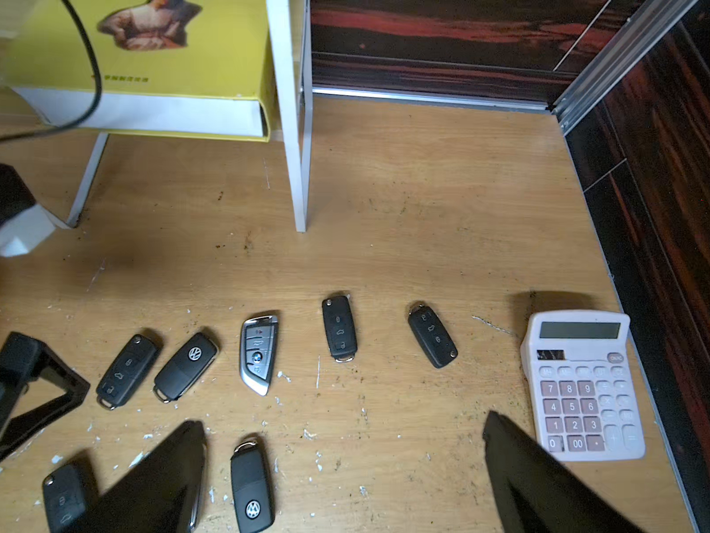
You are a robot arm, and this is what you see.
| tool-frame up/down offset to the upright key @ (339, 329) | 124 mm down |
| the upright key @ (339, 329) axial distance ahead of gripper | 208 mm |
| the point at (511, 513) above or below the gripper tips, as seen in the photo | Below |
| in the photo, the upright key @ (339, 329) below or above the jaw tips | Above |
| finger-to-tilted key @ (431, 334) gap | 270 mm |
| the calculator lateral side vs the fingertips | Right |
